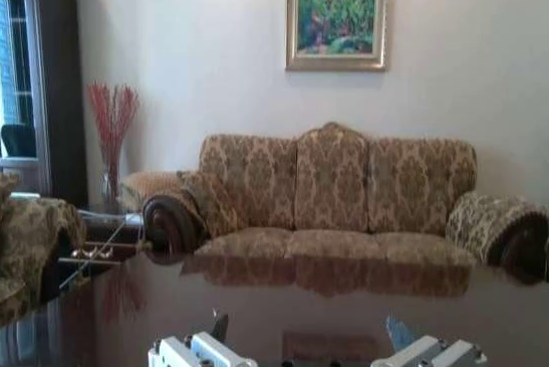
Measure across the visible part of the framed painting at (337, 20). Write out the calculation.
Physical span: about 79.4 cm
Opposite edges: (287, 20), (386, 20)
Span in the image = 386 - 287 = 99 px
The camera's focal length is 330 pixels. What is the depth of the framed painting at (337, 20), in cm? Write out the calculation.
Distance = focal length * physical span / span in the image = 330 * 79.4 / 99 = 264.7 cm
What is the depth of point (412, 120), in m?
2.660
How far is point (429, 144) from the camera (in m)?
2.398
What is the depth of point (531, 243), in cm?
175.4
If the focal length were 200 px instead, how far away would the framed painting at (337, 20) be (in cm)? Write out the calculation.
Distance = focal length * physical span / span in the image = 200 * 79.4 / 99 = 160.4 cm
